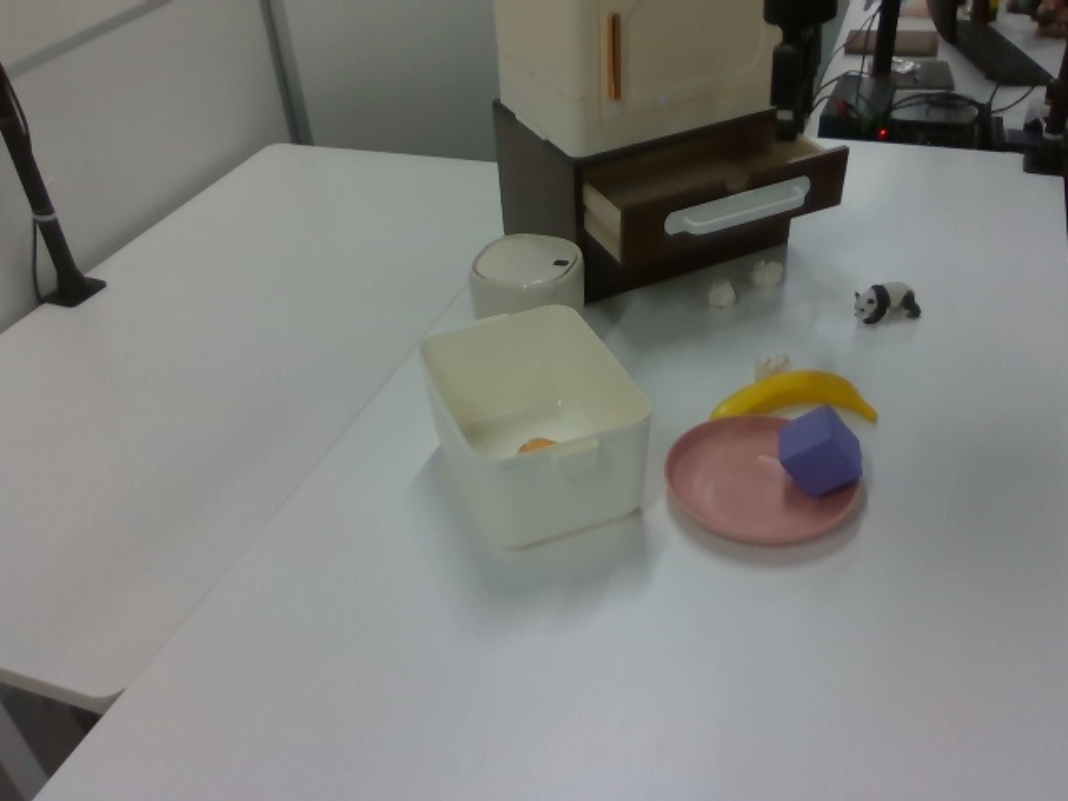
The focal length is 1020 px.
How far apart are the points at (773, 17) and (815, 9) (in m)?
0.042
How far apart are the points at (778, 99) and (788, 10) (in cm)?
8.6
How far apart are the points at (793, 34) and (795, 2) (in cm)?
3.1
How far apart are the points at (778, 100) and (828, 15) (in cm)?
9.6
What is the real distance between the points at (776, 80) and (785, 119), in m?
0.049
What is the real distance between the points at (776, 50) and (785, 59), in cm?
1.2
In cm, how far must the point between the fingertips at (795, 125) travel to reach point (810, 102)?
4.6
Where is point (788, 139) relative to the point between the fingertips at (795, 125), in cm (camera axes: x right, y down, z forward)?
-1.7, 2.5, -3.9
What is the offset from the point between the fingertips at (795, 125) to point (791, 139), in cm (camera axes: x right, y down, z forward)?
-1.4, 2.5, -4.0
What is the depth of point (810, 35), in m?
1.070
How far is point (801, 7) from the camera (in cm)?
102.1
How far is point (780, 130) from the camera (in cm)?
107.8
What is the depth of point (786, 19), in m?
1.032
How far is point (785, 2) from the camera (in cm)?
102.4
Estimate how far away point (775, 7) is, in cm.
103.5
